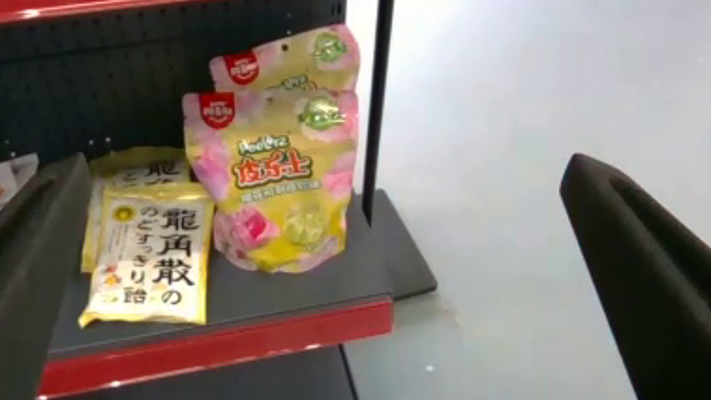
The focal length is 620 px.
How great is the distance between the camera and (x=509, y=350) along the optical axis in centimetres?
126.6

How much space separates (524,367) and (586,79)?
3.297ft

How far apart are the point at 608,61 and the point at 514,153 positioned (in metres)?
0.552

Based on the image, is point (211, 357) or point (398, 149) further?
point (398, 149)

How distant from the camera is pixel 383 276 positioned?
0.706m

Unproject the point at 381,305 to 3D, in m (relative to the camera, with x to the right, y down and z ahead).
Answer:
(0.027, 0.115, 0.684)

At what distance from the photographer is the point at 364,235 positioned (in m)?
0.750

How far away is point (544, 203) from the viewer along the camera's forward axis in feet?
5.101

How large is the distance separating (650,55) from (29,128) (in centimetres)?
186.5

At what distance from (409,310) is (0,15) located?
107.7 centimetres

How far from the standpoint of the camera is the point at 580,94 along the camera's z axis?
1854 millimetres

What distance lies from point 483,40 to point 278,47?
4.751 feet

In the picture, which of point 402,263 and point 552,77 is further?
point 552,77

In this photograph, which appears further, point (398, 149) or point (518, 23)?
point (518, 23)

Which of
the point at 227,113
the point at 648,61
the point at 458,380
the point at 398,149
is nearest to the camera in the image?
the point at 227,113

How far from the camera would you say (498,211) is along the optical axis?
152.5 cm

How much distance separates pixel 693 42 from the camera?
208.9cm

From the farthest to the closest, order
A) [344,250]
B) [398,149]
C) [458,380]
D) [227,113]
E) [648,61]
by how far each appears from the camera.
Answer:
[648,61]
[398,149]
[458,380]
[344,250]
[227,113]

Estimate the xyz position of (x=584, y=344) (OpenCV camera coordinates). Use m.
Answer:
(0.450, 0.289, 1.298)

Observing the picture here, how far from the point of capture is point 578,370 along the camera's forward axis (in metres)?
1.256

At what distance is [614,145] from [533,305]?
609 mm

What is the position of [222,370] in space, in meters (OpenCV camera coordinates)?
(-0.229, 0.294, 1.039)

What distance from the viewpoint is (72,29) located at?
0.667 meters
